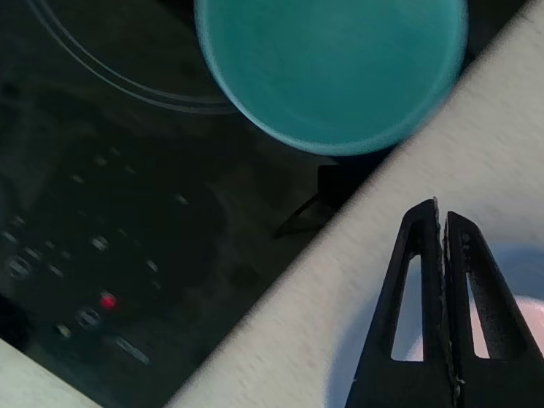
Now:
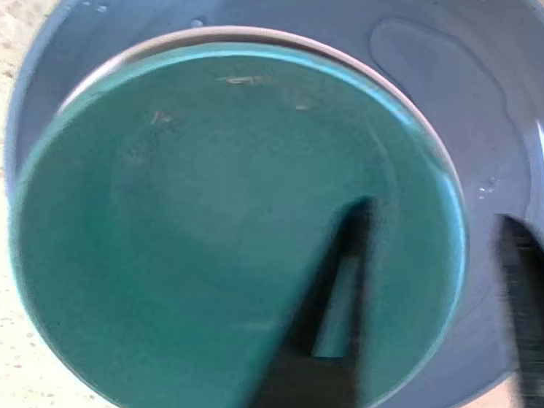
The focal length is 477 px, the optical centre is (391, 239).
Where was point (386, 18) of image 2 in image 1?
[540, 282]
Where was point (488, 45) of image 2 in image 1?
out of view
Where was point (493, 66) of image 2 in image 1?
out of view
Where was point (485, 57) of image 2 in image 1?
out of view
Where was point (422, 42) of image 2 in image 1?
out of view
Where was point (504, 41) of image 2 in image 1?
out of view
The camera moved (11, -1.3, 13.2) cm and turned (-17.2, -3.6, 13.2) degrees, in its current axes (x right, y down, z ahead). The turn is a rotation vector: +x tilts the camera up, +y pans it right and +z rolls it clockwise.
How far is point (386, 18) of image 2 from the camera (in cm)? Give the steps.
In image 1: (540, 282)
Lens distortion: small
Corrected for the turn = (540, 282) rotated by (17.2, 3.6, -13.2) degrees = (568, 97)
Shift in x = 568 - 386 = 182 px
Pixels from centre = 568 - 391 = 177 px
Depth = (focal length * move right - pixels from centre * move ahead) / shift = (477 * 11 - 177 * 13.2) / 182 = (5247 - 2336.4) / 182 = 2910.6 / 182 = 16.0 cm
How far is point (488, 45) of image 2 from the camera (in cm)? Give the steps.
In image 1: out of view, so can't triangulate
Depth by eye: about 16.7 cm
